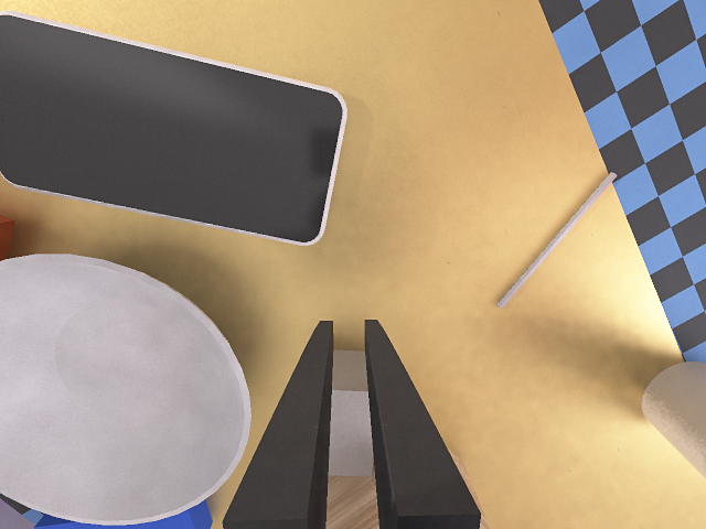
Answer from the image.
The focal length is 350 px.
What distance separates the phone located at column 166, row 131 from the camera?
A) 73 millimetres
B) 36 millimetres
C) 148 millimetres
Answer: C
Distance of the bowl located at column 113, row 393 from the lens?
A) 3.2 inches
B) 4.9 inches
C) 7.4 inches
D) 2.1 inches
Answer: C
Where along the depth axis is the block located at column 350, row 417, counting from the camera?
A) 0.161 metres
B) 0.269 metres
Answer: A
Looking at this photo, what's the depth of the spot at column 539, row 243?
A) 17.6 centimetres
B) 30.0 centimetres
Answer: A
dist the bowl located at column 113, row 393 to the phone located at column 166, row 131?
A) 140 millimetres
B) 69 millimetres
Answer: A
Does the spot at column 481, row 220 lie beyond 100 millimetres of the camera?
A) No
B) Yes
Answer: B
